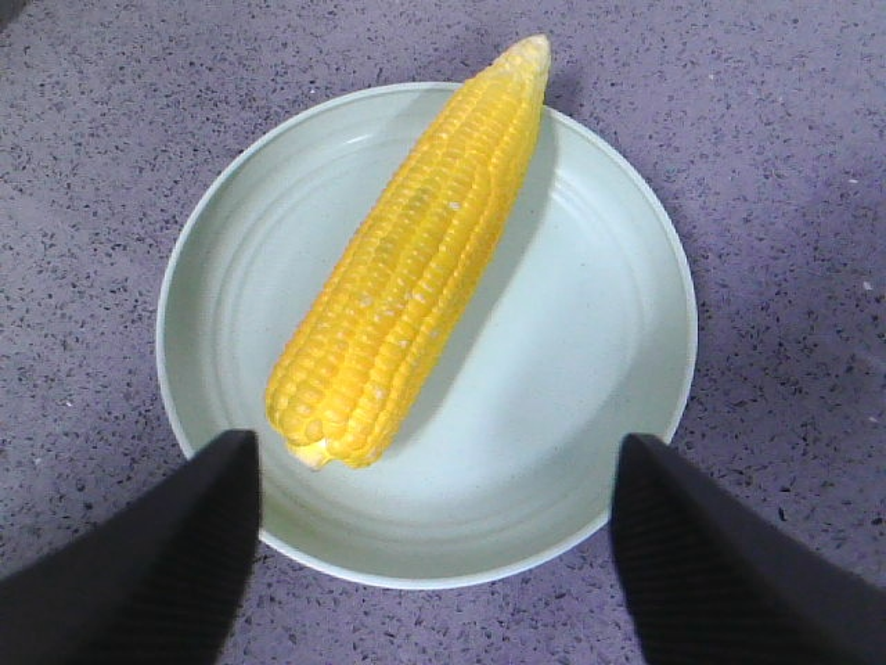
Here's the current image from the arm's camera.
### Is the cob @ <349, 374> small enough across to fit a 8.6 cm opening?
A. Yes B. No
A. Yes

### How far away from the viewer does the white plate @ <571, 353> sit?
A. 81.2 cm B. 26.4 cm C. 46.3 cm
B. 26.4 cm

### how big is the cob @ <349, 374> lengthwise
A. 9.2 cm B. 18.4 cm
B. 18.4 cm

